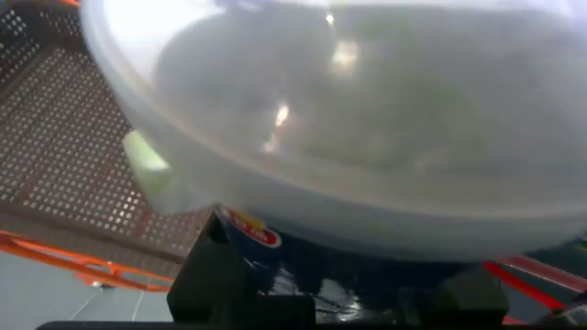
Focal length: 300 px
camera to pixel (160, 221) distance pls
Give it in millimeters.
419 mm
